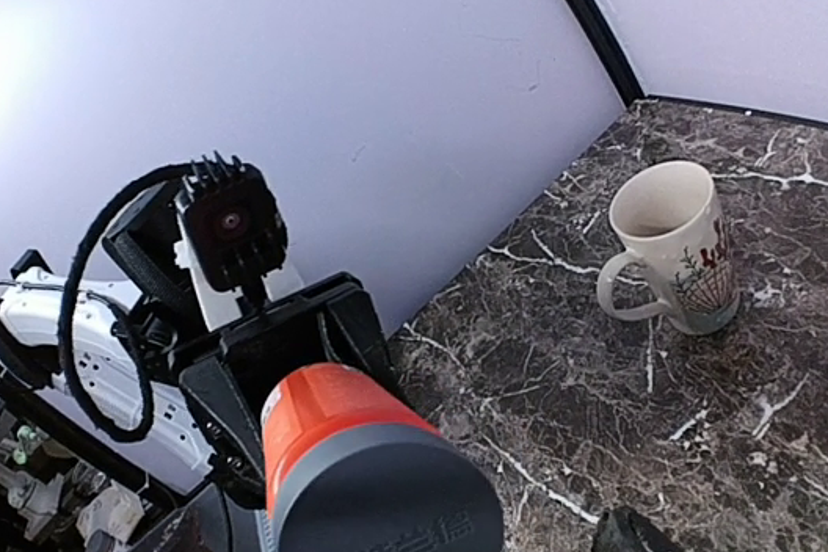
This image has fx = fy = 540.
Q: To get the beige mug out of the picture by the shortest sideways route, do I slide it right or left?
Options: left | right
A: right
Q: To line up the gripper with the beige mug, which way, left or right, should the gripper be moved in the camera's view?
Options: right | left
A: right
Q: In a depth map from this camera where larger values mean farther, would the beige mug have a larger value than the dark grey cap located at (386, 519)?
Options: no | yes
A: yes
